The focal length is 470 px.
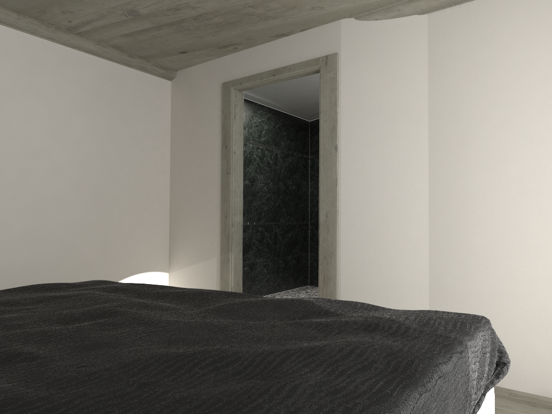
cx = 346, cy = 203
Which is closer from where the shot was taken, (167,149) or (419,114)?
(419,114)

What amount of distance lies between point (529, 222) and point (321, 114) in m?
1.89

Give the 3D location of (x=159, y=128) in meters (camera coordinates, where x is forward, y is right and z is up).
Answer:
(5.20, -2.07, 0.83)

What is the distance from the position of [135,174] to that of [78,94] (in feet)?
3.05

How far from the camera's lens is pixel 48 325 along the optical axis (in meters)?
1.55

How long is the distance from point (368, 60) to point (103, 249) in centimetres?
311

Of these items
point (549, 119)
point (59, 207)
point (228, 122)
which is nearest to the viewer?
point (549, 119)

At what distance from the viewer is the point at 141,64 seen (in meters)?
4.91

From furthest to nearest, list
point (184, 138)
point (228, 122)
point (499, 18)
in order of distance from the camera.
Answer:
point (184, 138)
point (228, 122)
point (499, 18)

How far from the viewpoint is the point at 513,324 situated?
3134mm

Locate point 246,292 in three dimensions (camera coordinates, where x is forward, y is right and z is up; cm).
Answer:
(651, -138, -123)

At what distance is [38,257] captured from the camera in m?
4.03

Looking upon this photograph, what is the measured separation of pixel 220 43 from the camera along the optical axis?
4457 millimetres

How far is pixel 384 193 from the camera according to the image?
12.1 ft

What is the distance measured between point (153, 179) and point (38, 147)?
1237mm

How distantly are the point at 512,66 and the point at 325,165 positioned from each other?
163 cm

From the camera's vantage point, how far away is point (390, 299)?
3.65 metres

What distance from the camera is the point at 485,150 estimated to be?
3.28m

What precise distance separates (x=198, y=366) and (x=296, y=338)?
1.10 ft

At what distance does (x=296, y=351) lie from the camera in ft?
3.89

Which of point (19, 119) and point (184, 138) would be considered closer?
point (19, 119)

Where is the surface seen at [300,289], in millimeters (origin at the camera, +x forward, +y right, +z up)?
(7559, -742, -1376)

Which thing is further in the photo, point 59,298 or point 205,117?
point 205,117
